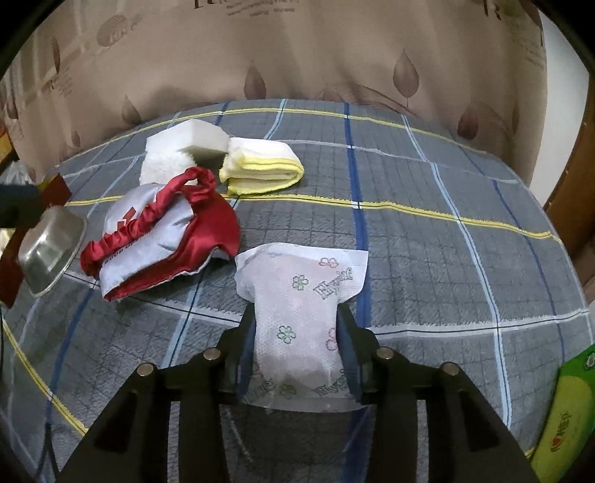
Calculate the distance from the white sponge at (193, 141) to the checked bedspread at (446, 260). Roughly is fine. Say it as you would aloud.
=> Twenty-three centimetres
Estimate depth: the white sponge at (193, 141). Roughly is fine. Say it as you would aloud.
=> Seventeen centimetres
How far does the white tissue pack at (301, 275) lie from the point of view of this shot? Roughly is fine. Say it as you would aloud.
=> Twelve centimetres
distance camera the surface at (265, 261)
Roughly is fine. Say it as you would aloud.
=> Thirteen centimetres
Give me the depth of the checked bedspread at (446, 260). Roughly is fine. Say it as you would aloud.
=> Fifteen centimetres
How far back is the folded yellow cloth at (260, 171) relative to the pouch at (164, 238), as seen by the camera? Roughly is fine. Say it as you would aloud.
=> Six centimetres
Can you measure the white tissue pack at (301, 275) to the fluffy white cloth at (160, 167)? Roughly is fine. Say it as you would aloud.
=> Fifteen centimetres
